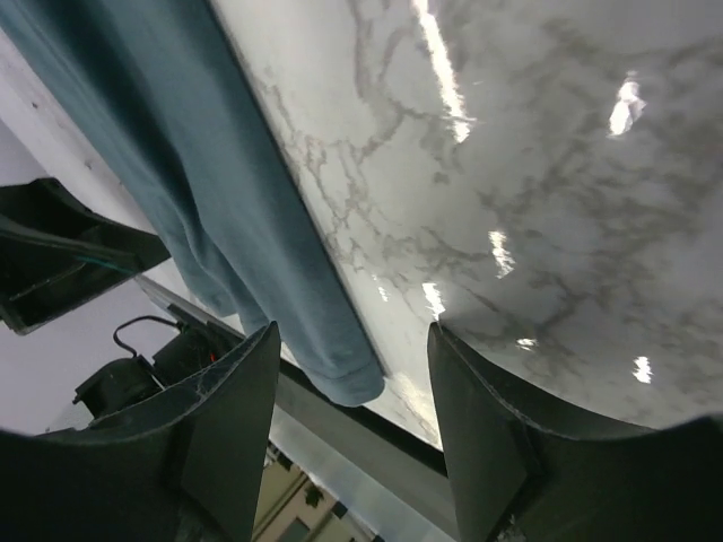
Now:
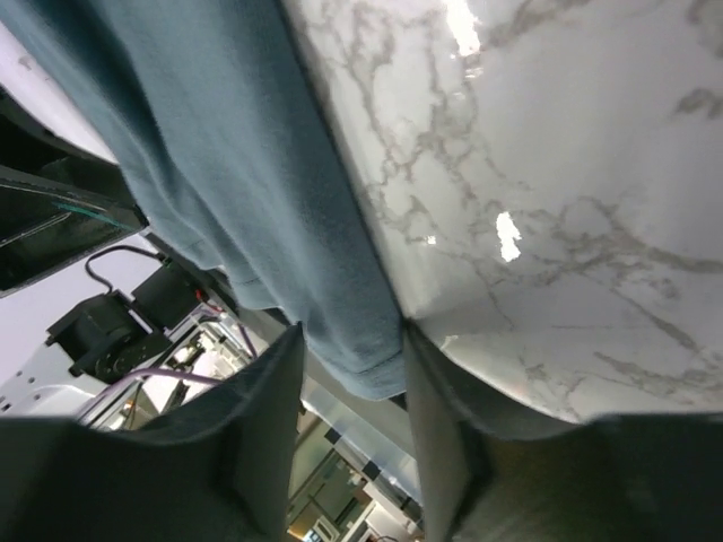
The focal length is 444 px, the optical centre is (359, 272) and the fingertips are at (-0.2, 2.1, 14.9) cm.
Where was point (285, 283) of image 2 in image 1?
[279, 314]
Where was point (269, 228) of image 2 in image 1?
[268, 270]
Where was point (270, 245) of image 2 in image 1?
[269, 282]
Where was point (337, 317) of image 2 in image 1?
[315, 330]
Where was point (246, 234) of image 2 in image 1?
[253, 275]
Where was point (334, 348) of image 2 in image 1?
[317, 359]
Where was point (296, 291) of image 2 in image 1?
[287, 319]
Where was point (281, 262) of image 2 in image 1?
[277, 295]
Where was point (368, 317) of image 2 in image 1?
[339, 330]
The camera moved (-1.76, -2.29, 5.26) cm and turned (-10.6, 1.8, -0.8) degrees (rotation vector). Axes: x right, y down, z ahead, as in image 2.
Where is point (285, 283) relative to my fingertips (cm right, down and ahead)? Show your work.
Match in image 1: (279, 314)
Lens distortion: small
Without the rotation = (279, 314) rotated by (10.6, -1.8, 0.8) degrees = (264, 230)
Parallax in y = 230 - 283 = -53 px
Pixels from centre = 230 - 272 = -42 px
Depth = (focal length * move down - pixels from centre * move ahead) / parallax = (444 * (-2.29) - (-42) * 5.26) / (-53) = (-1016.76 - (-220.92)) / (-53) = -795.84 / (-53) = 15.0 cm
Right of the camera = (x - centre x) * depth / focal length = (285 - 359) * 15.0 / 444 = -2.5 cm
Down from the camera = (y - centre y) * depth / focal length = (283 - 272) * 15.0 / 444 = 0.4 cm
Offset = (right, down, depth) - fingertips = (-2.5, 0.4, 15.0) - (-0.2, 2.1, 14.9) = (-2.3, -1.7, 0.1) cm
Is that point where the fingertips would close? maybe
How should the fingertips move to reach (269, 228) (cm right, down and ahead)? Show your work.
Match in image 1: (268, 270)
Lens distortion: small
Without the rotation = (268, 270) rotated by (10.6, -1.8, 0.8) degrees = (252, 185)
Parallax in y = 185 - 228 = -43 px
Pixels from centre = 185 - 272 = -87 px
Depth = (focal length * move down - pixels from centre * move ahead) / parallax = (444 * (-2.29) - (-87) * 5.26) / (-43) = (-1016.76 - (-457.62)) / (-43) = -559.14 / (-43) = 13.0 cm
Right of the camera = (x - centre x) * depth / focal length = (269 - 359) * 13.0 / 444 = -2.6 cm
Down from the camera = (y - centre y) * depth / focal length = (228 - 272) * 13.0 / 444 = -1.3 cm
Offset = (right, down, depth) - fingertips = (-2.6, -1.3, 13.0) - (-0.2, 2.1, 14.9) = (-2.4, -3.4, -1.9) cm
Is that point where the fingertips would close? no
